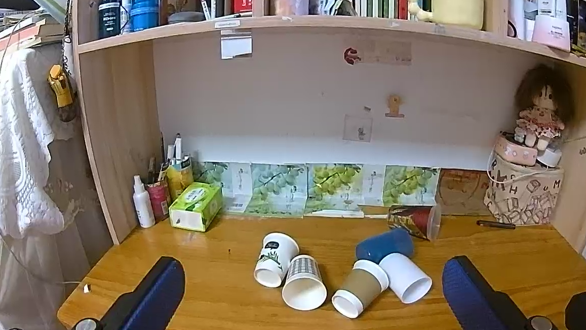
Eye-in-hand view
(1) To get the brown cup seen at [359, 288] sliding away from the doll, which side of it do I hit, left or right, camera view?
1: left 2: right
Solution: 2
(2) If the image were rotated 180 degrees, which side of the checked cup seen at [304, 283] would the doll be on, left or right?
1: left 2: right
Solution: 1
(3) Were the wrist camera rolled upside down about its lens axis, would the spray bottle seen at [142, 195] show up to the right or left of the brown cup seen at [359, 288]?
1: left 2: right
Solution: 2
